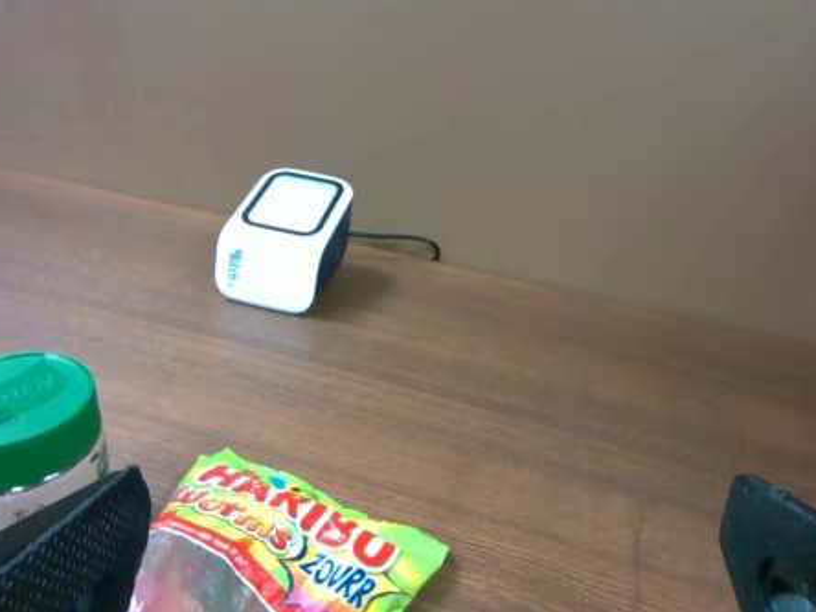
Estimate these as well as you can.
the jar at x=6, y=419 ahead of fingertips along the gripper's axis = 4.7 inches
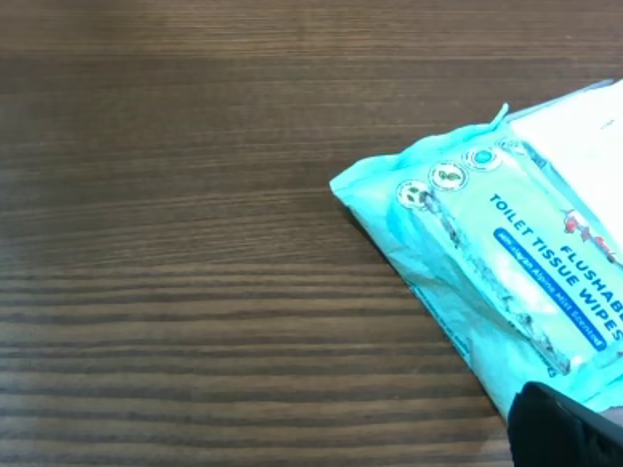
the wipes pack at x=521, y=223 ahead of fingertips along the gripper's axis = 3.9 inches
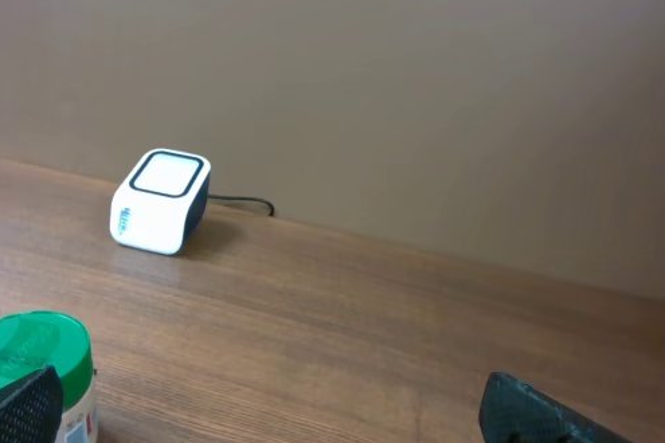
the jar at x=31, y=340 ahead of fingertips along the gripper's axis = 4.6 inches
